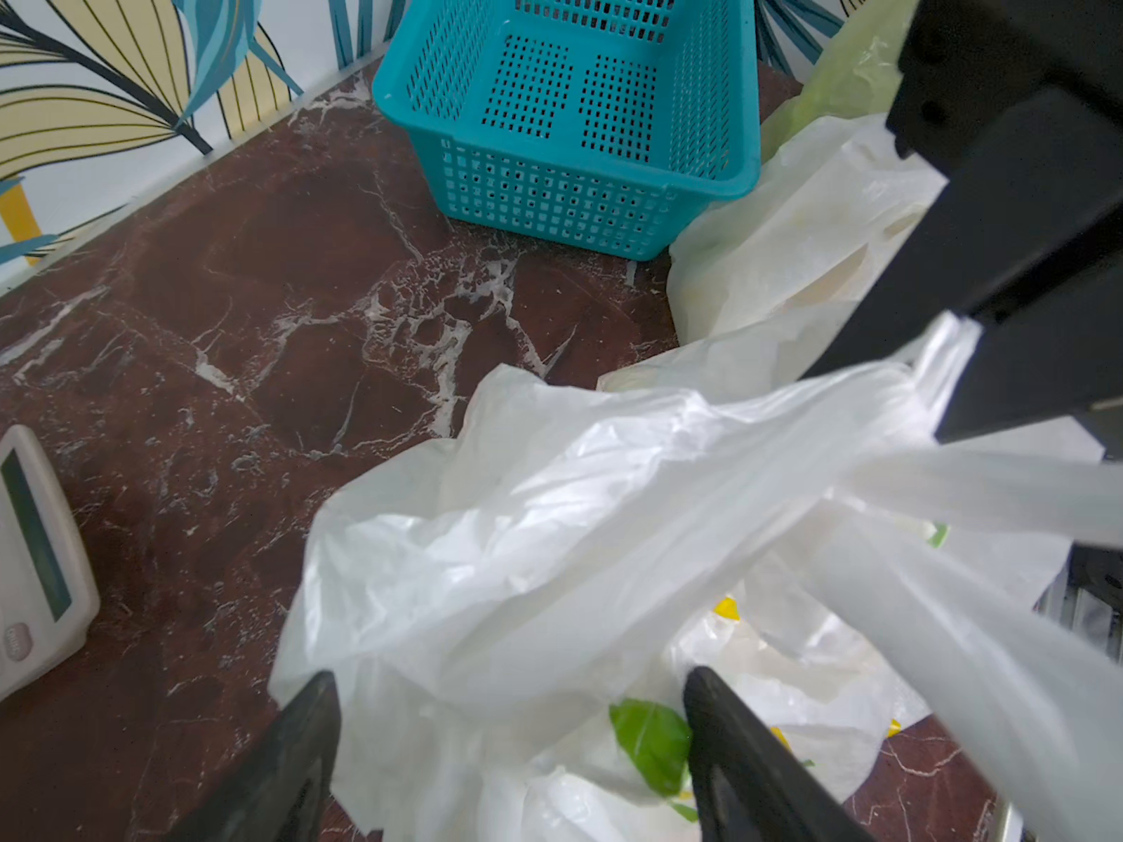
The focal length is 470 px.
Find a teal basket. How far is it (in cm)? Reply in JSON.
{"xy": [575, 112], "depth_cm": 48.0}
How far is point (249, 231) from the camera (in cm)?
38.8
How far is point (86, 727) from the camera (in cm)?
25.1
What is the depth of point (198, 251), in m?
0.376
